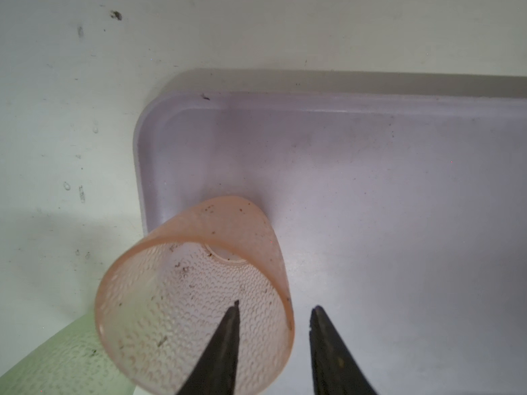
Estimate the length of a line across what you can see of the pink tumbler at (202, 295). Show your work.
True size ≈ 7.0 cm
Opposite edges: (96, 295), (290, 295)
Apparent size = 290 - 96 = 194 px
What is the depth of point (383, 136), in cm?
13.8
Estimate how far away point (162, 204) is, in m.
0.152
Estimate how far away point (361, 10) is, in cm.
12.4
